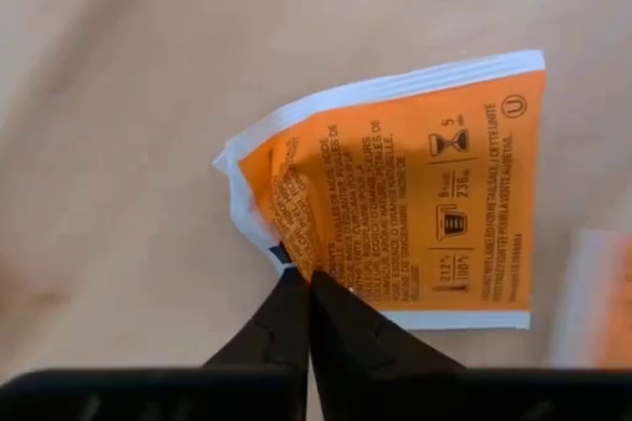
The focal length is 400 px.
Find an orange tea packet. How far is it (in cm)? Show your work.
Pixel: (382, 173)
Edge pixels: (230, 189), (533, 189)
Span in pixels = 533 - 230 = 303 px
Real span ~ 7.0 cm
Distance from the camera = focal length * real span / span in pixels = 400 * 7.0 / 303 = 9.2 cm
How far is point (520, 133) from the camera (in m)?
0.085
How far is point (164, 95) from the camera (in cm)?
10.6
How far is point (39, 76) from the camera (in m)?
0.112
